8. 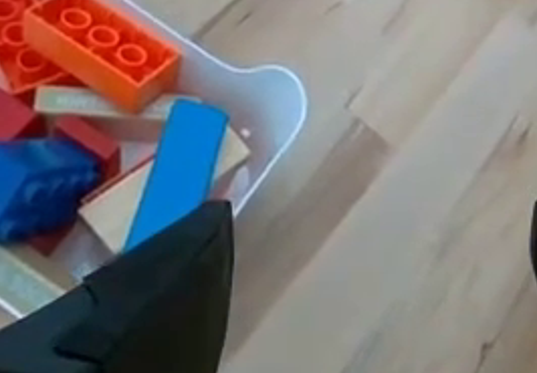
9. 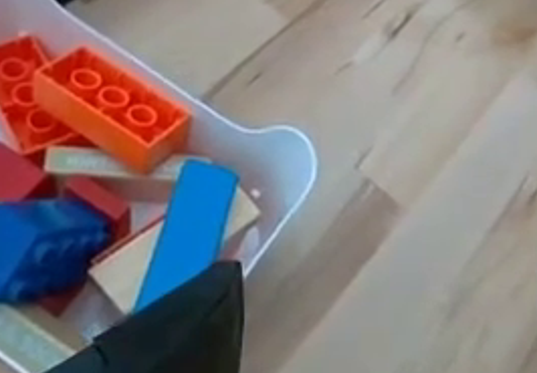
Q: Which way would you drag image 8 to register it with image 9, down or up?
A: down
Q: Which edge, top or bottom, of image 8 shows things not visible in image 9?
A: bottom
